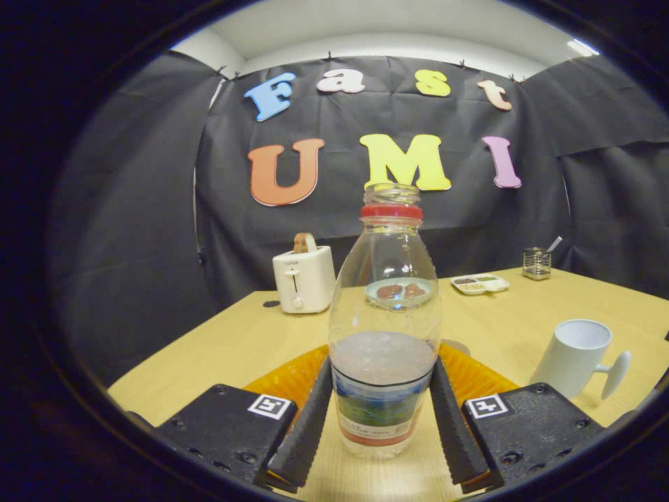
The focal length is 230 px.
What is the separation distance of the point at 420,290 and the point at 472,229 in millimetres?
855

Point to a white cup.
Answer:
[573,357]

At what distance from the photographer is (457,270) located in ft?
2.580

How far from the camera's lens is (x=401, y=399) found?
87 millimetres

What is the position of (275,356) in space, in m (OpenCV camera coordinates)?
(-0.111, 0.204, 0.348)

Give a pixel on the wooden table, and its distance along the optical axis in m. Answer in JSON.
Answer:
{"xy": [207, 348], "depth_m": 0.394}

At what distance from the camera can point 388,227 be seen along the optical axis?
0.099 meters

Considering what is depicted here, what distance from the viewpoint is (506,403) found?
48 mm

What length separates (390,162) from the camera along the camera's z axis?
82.2cm

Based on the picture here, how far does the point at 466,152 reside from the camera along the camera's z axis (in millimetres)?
783

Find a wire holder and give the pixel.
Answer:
[536, 263]

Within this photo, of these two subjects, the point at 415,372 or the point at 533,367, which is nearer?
the point at 415,372

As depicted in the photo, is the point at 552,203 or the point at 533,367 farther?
the point at 552,203

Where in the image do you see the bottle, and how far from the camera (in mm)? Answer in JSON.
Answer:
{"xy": [385, 328], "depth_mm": 89}

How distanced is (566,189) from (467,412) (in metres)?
1.391

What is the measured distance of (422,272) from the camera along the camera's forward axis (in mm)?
95

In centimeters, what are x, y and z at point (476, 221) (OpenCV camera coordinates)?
(55.3, -14.3, 77.3)

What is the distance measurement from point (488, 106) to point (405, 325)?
1362mm

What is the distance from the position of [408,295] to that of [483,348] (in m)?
0.282

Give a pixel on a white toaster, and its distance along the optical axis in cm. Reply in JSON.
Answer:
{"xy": [303, 279], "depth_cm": 54.6}

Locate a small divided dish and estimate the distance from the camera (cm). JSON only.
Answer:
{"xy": [479, 284], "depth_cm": 53.2}

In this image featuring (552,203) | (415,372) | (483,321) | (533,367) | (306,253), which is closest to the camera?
(415,372)

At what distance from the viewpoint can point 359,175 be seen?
835 mm
